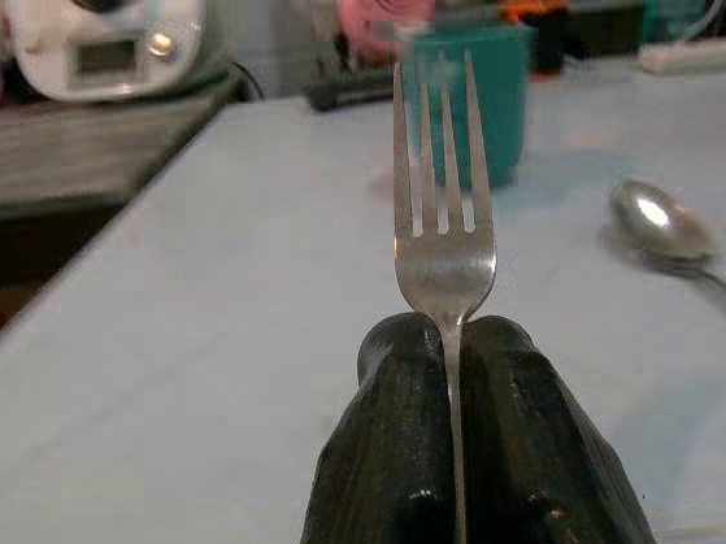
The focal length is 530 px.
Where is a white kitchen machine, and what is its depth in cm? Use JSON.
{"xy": [83, 51], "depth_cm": 79.7}
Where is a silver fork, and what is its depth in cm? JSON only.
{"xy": [443, 266], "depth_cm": 11.8}
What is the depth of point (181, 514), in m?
0.157
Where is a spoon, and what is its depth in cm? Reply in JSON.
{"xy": [674, 243], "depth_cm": 24.2}
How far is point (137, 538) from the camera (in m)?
0.151
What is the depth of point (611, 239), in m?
0.275
